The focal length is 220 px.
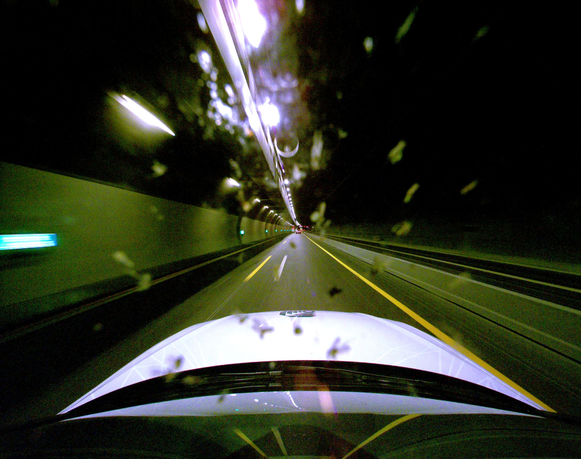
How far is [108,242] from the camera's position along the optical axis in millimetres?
7209

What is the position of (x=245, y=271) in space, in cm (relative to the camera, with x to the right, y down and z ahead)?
(-180, 158, 800)

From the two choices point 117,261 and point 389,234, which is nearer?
point 117,261

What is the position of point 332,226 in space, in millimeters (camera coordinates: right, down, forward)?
(11459, -440, 64785)

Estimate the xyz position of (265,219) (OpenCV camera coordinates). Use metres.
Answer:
(-5.37, -1.62, 39.80)

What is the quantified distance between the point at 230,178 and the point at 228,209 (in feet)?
14.0

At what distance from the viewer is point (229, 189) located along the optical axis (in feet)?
54.5

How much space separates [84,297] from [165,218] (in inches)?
236

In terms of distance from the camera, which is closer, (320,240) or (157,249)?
(157,249)

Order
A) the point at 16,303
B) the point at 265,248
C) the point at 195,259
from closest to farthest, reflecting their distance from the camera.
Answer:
the point at 16,303, the point at 195,259, the point at 265,248

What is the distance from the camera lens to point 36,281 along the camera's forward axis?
16.6 feet

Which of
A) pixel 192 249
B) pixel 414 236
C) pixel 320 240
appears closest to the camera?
pixel 192 249

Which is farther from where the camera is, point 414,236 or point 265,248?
point 414,236

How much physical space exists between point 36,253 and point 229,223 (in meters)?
14.8

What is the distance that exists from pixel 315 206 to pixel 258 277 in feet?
170

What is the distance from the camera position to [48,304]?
14.6 feet

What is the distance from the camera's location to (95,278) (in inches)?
255

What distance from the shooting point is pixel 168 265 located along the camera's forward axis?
934 cm

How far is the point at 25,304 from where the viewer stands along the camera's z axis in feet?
14.9

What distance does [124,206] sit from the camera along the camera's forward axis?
784 centimetres

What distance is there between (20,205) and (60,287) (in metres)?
2.08

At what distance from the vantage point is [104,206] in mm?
7060

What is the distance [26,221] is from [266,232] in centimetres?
3861
